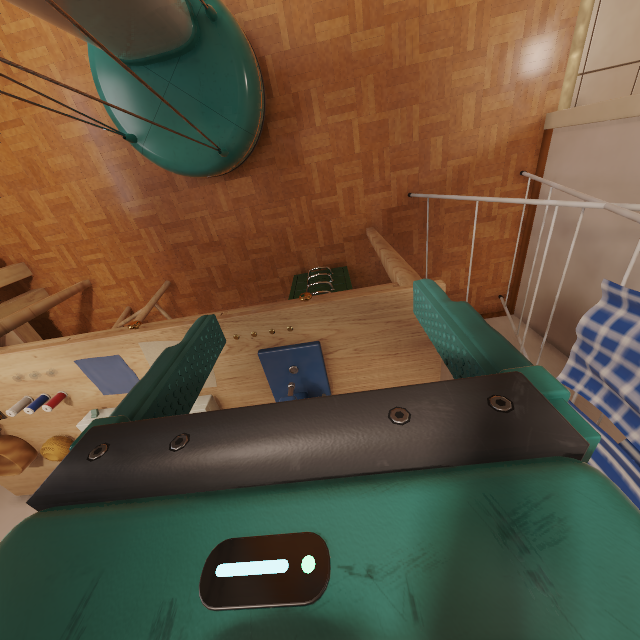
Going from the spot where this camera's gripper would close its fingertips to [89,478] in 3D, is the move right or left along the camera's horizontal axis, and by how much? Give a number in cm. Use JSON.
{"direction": "left", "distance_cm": 4.7}

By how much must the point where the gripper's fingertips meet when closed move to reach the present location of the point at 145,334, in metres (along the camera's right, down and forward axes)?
(-0.424, 0.040, 0.503)

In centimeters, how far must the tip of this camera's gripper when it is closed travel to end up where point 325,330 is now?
49.7

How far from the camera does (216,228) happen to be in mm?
1281

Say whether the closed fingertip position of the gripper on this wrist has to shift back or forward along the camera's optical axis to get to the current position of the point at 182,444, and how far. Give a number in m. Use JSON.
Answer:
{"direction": "back", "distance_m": 0.092}

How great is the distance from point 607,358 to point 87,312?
2.083 metres

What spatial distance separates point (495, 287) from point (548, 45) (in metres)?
0.946

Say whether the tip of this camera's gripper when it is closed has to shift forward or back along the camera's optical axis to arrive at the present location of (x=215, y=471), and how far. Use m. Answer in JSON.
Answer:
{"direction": "back", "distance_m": 0.099}

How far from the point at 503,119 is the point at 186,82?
3.866 feet

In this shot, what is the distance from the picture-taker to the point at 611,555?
1.32 inches

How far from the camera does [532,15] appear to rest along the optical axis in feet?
3.014

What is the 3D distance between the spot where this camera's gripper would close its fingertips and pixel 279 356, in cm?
52.9

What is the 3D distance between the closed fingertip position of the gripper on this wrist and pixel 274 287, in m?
1.317

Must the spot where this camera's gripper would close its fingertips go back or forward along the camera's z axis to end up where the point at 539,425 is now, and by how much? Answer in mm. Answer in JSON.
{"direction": "back", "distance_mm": 103}

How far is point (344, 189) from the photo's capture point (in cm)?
119.4

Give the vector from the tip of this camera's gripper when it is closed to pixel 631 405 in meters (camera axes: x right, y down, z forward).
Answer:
(0.447, 0.126, 0.228)

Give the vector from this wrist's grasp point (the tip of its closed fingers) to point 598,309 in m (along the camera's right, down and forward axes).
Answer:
(0.442, -0.012, 0.268)

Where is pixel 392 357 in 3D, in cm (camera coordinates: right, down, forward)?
(18.7, 9.7, 69.0)

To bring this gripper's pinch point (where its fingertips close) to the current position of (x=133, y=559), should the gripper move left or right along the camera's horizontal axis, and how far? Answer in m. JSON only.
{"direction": "left", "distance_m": 0.026}

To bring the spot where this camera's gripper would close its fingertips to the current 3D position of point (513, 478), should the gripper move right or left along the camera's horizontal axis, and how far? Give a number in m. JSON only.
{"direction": "right", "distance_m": 0.035}
